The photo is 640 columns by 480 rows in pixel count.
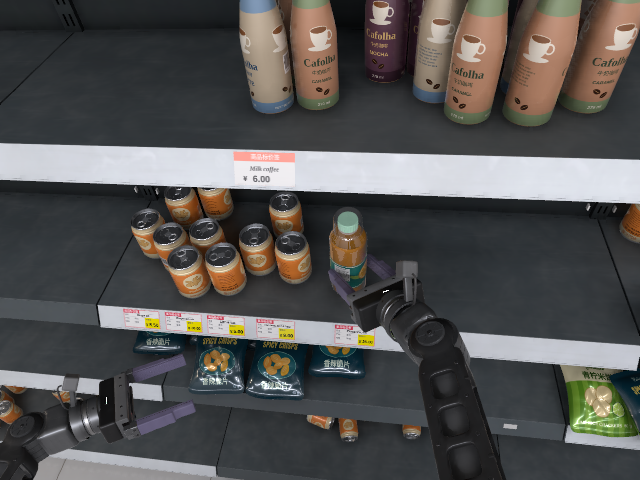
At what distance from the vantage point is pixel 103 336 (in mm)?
1343

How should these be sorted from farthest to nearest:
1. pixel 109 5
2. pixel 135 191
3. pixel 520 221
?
1. pixel 135 191
2. pixel 520 221
3. pixel 109 5

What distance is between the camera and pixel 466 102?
54.2cm

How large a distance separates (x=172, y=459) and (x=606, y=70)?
1.780m

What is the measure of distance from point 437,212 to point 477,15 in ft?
1.933

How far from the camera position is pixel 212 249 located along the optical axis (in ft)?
2.911

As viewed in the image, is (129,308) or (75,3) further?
(129,308)

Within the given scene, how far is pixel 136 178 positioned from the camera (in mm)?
592

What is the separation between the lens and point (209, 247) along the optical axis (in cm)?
91.2

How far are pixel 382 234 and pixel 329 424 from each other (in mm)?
996

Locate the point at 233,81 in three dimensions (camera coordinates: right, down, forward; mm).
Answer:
(-124, -227, 671)

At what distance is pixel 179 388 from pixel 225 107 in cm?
85.8

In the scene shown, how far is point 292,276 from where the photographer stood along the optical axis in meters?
0.903

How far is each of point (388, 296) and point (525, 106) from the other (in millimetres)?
316

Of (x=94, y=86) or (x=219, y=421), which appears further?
(x=219, y=421)

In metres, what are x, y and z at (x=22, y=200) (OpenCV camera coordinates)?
(-0.732, -0.097, 1.153)

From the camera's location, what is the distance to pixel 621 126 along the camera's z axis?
1.784ft

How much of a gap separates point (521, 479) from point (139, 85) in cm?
168.5

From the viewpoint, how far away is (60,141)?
1.964 feet

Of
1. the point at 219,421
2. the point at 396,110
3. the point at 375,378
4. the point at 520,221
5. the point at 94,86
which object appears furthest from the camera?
the point at 219,421

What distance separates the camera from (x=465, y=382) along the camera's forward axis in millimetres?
531

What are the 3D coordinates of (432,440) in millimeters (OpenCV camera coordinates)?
(120, 213, 499)

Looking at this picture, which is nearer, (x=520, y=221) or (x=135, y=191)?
(x=520, y=221)
